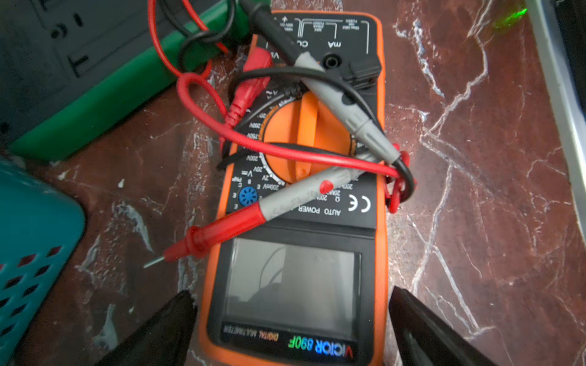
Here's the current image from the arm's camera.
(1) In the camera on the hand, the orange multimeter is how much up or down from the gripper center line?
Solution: up: 0.4in
